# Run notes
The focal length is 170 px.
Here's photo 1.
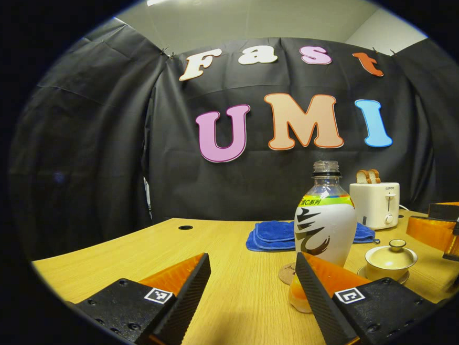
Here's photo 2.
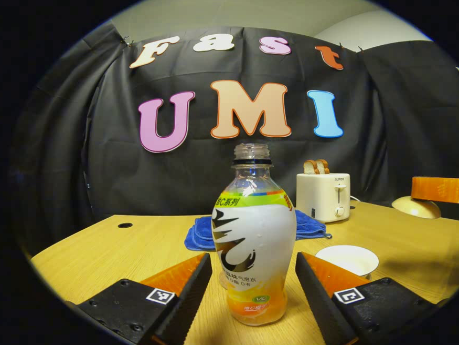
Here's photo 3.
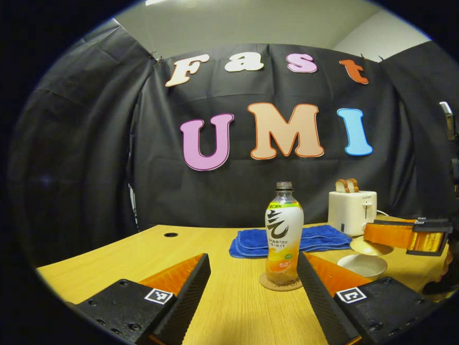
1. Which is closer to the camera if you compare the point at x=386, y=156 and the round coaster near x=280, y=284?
the round coaster near x=280, y=284
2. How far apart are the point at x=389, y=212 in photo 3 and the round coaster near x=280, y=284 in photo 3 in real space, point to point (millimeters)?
782 mm
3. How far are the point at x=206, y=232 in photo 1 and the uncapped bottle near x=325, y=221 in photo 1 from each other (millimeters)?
416 mm
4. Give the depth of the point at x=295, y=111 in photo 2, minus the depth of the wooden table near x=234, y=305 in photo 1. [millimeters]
507 mm
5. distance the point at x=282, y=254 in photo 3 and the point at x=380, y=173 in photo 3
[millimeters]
756 mm
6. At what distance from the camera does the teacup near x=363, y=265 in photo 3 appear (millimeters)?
182 mm
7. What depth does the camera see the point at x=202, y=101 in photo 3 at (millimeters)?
755 mm
